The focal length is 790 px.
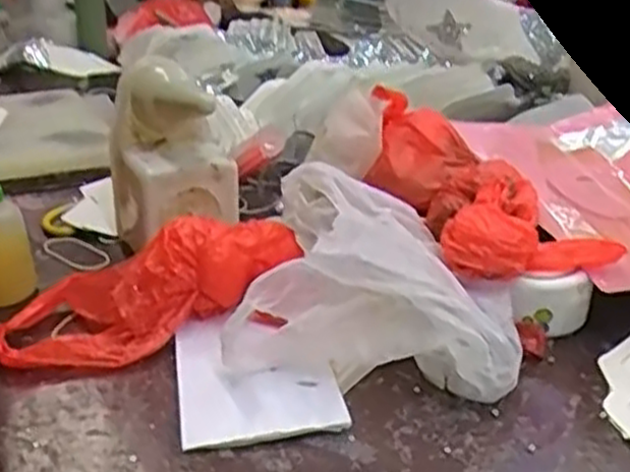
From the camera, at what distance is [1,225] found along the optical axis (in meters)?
0.766

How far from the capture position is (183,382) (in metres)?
0.645

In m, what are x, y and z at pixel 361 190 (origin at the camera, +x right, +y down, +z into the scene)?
(0.043, -0.041, 0.724)

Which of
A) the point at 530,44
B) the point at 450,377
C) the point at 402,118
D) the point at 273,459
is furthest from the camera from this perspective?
the point at 530,44

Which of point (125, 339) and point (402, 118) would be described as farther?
point (402, 118)

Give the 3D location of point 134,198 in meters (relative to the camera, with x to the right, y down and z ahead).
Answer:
(-0.191, -0.039, 0.830)

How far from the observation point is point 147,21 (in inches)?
68.41

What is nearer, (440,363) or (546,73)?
(440,363)

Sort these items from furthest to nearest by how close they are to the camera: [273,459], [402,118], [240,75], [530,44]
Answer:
[240,75], [530,44], [402,118], [273,459]

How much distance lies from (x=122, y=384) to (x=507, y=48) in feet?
2.144

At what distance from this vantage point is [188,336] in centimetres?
70.1

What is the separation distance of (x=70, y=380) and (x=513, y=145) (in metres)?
0.530

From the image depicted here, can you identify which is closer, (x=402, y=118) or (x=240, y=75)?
(x=402, y=118)

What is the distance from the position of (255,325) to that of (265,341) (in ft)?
0.052

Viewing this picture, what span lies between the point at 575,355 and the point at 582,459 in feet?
0.476

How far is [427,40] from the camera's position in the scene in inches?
40.49

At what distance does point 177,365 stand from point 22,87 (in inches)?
39.50

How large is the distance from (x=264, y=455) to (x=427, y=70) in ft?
2.012

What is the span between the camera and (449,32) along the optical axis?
3.326ft

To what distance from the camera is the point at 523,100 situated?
1.081 m

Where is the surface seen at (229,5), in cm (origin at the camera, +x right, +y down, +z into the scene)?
(-21.2, -57.2, 194.9)

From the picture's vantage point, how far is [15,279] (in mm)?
831

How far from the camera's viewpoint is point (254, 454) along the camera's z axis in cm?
56.8
